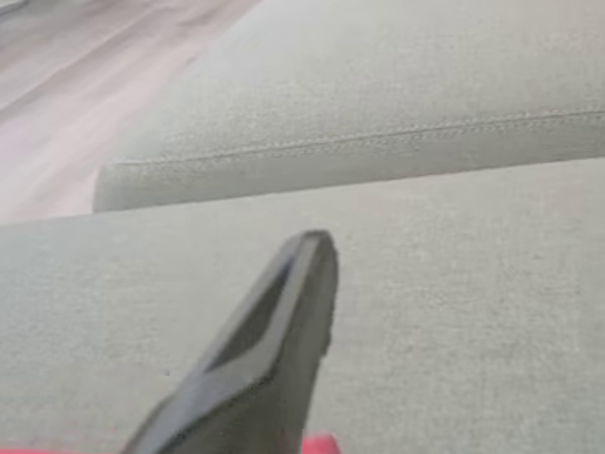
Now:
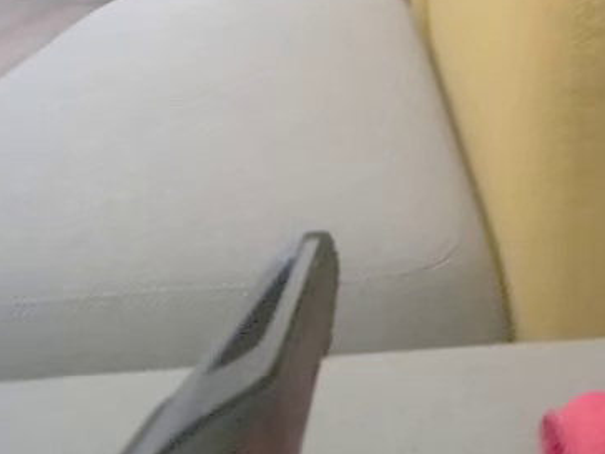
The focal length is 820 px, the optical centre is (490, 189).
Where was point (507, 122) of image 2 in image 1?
out of view
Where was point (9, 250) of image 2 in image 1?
[319, 97]
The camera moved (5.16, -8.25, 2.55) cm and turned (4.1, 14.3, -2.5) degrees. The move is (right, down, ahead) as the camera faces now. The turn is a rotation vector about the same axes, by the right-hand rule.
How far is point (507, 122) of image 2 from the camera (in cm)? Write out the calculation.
Match in image 1: out of view, so can't triangulate
Estimated depth ≈ 63.9 cm
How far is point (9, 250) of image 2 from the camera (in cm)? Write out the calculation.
Match in image 1: (319, 97)
Lens distortion: small
Corrected for the turn = (319, 97) rotated by (-4.1, -14.3, 2.5) degrees = (94, 138)
Parallax in y = 138 − 250 = -112 px
Pixels from centre = 138 − 189 = -51 px
Depth = (focal length × move down − pixels from centre × move ahead) ÷ parallax = (820 × (-8.25) − (-51) × 2.55) ÷ (-112) = (-6765 − (-130.05)) ÷ (-112) = -6634.95 ÷ (-112) = 59.2 cm
